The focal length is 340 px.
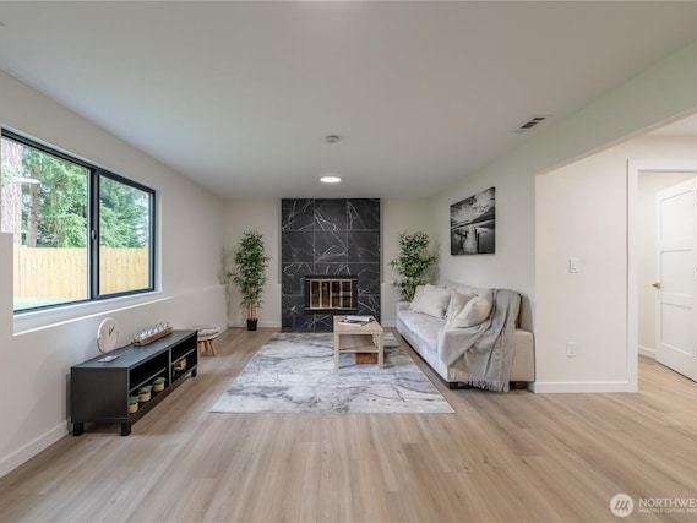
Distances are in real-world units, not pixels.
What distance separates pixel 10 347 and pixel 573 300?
430 cm

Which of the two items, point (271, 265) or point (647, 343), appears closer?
point (647, 343)

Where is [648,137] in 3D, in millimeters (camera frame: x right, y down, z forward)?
(2774, -1149, 3315)

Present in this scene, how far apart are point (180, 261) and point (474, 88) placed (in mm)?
3948

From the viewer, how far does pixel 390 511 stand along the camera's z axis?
169cm

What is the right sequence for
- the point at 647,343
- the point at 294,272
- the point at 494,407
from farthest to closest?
the point at 294,272 > the point at 647,343 > the point at 494,407

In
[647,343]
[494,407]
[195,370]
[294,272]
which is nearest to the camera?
[494,407]

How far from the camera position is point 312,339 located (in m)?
5.33

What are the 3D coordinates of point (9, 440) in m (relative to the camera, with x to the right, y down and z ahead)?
(-2.00, 1.05, 1.89)

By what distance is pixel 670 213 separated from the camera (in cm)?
403

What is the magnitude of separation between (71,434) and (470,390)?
331 centimetres

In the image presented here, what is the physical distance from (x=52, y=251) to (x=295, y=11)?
2450 millimetres

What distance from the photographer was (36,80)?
2.04 metres

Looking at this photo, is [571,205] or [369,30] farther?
[571,205]

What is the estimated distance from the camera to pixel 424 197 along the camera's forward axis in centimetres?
643

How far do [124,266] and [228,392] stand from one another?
5.50 feet

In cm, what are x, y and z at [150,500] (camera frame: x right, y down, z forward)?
(-103, 123, 170)

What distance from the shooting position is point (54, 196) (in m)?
2.47

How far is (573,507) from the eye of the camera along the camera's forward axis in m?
1.77

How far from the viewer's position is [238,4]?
4.79 feet

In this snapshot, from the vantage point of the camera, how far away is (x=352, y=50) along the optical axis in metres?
1.82

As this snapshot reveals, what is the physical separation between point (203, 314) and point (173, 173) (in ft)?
6.85

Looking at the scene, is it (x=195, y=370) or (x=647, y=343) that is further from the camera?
(x=647, y=343)
